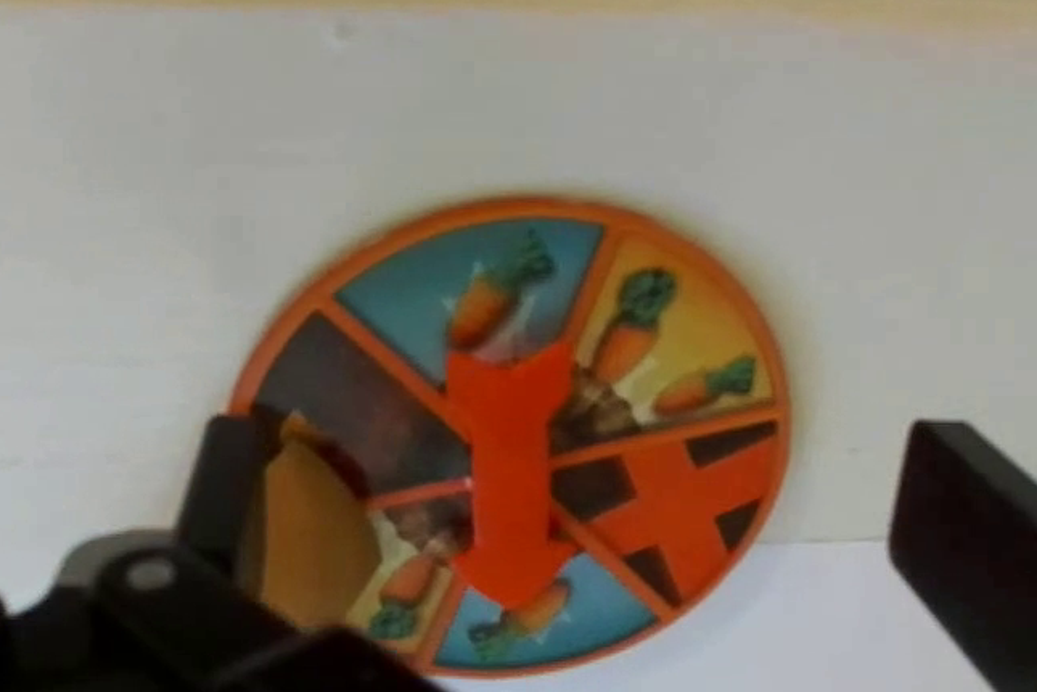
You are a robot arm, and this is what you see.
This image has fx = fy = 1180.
Is the round carrot-picture disc under 200 millimetres wide?
1: Yes
2: No
1: Yes
right or left: where does the wooden block at <314, 531> have to go to get to the round carrot-picture disc?
1: left
2: right
2: right
